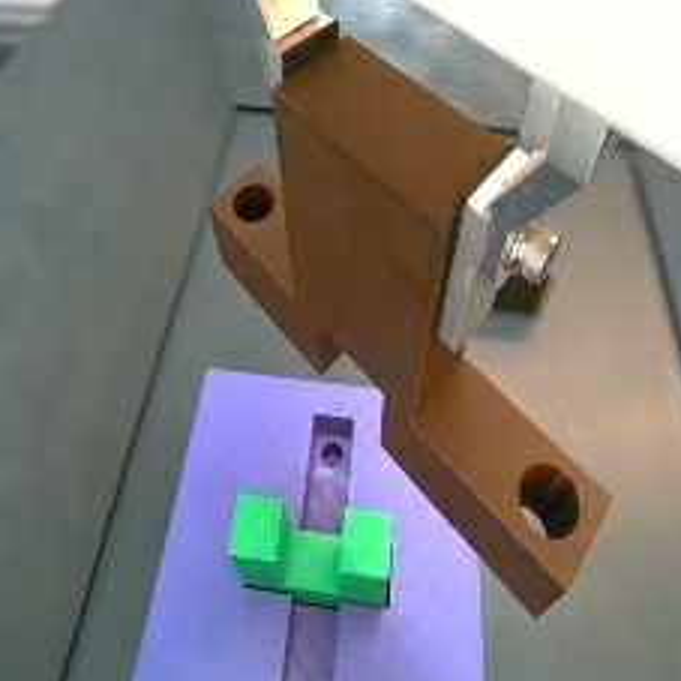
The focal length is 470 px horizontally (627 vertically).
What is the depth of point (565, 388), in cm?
46.5
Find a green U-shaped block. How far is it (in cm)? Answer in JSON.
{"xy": [304, 550], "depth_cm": 33.3}
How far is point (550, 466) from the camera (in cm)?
17.0
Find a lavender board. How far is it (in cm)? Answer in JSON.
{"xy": [199, 559], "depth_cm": 34.0}
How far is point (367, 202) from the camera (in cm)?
13.2
